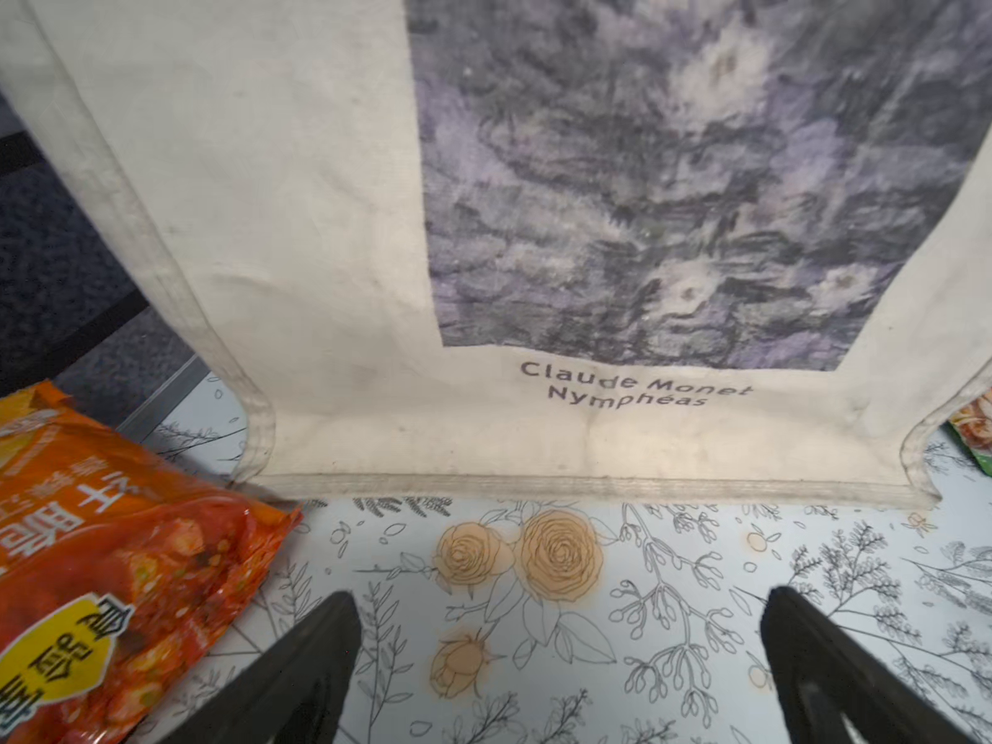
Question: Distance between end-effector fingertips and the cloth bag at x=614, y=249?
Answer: 0.093 meters

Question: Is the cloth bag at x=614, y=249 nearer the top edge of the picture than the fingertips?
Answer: yes

